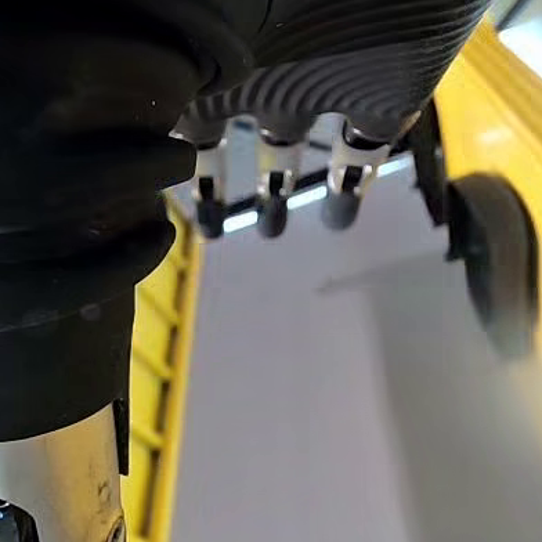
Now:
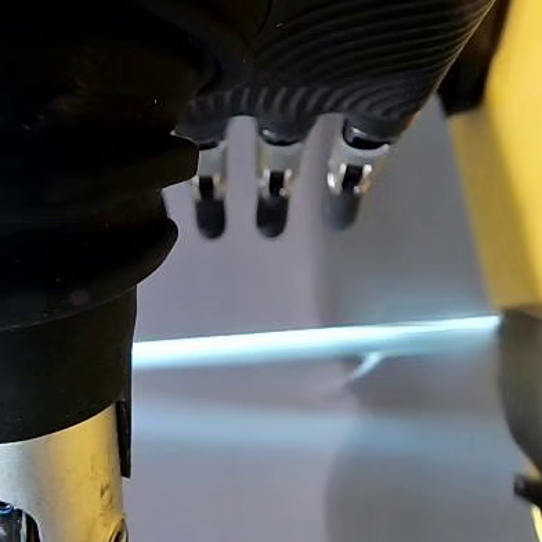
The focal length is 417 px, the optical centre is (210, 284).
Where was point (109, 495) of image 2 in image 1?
on the gripper
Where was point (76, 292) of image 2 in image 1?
on the gripper
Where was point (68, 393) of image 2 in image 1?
on the gripper
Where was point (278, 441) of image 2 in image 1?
out of view
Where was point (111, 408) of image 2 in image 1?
on the gripper
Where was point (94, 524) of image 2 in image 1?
on the gripper
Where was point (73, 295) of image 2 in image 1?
on the gripper
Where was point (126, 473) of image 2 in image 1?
on the gripper
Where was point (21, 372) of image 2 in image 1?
on the gripper
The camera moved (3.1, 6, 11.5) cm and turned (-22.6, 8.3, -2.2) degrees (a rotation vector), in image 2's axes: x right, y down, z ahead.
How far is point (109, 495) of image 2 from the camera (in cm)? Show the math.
In image 1: it moves with the camera, so can't triangulate
Depth ~ 8.7 cm
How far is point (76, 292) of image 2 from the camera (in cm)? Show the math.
In image 1: it moves with the camera, so can't triangulate
Depth ~ 6.3 cm
